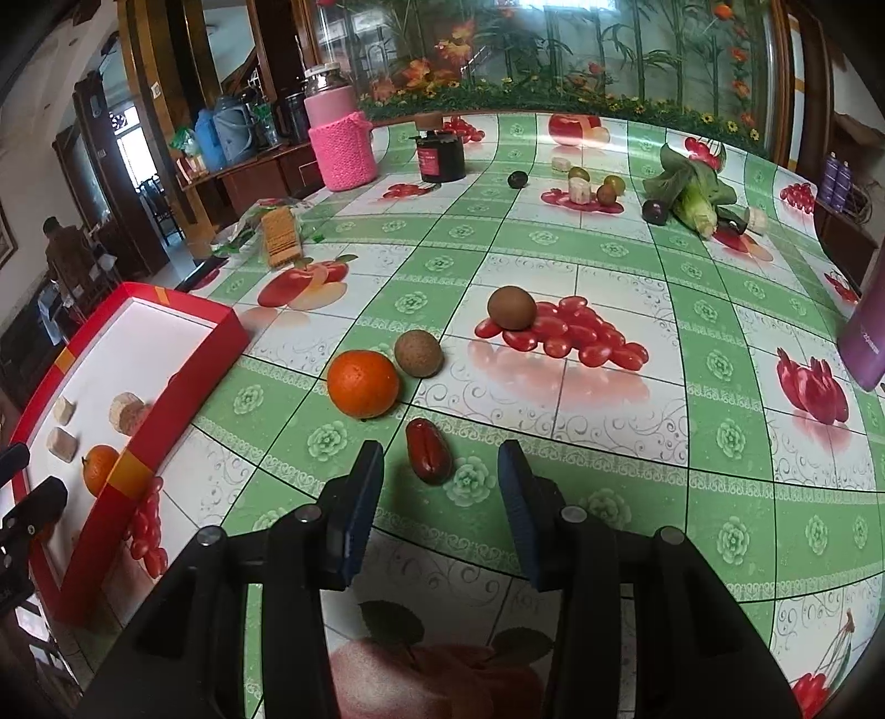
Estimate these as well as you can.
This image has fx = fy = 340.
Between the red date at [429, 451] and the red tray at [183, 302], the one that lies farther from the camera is the red tray.
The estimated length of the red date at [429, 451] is 2.9 centimetres.
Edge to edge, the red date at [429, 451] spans 1.7 centimetres.
